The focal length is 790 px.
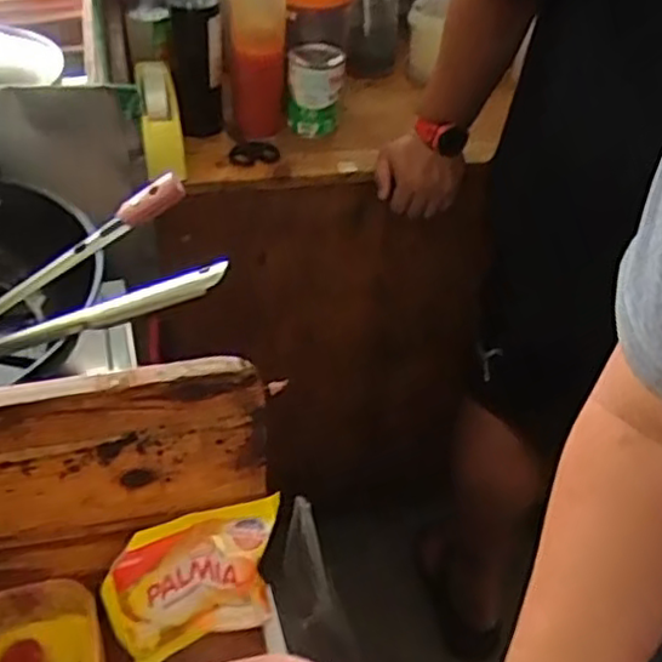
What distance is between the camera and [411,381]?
122.8 centimetres

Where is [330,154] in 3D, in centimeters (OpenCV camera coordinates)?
(-0.1, -23.2, 103.7)

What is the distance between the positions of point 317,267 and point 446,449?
41.7 cm

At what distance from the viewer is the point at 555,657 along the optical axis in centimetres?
45.4

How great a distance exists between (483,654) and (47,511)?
1036 mm

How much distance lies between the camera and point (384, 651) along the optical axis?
1.309m

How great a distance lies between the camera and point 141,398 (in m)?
0.475

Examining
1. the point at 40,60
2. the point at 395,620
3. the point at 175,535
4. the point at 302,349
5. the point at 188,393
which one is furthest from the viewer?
the point at 395,620

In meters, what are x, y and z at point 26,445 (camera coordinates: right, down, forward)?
(-0.187, 0.070, 0.474)

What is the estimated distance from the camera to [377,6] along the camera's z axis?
1210 millimetres

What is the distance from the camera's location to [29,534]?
53.4 centimetres

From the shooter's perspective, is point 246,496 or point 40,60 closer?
point 246,496

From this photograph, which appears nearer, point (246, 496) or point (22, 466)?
point (22, 466)

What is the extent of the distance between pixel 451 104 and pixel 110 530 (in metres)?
0.664

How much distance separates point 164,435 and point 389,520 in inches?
34.64

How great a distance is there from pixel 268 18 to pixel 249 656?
2.445 feet

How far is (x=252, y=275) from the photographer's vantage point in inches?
41.49

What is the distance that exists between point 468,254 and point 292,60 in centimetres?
36.7

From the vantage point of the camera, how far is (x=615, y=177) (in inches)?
36.73

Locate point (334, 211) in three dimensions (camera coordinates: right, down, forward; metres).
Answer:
(0.004, -0.159, 1.048)

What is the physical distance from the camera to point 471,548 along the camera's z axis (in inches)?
53.72

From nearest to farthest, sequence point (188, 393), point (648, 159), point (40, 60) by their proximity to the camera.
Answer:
1. point (188, 393)
2. point (648, 159)
3. point (40, 60)

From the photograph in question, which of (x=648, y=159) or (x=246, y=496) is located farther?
(x=648, y=159)
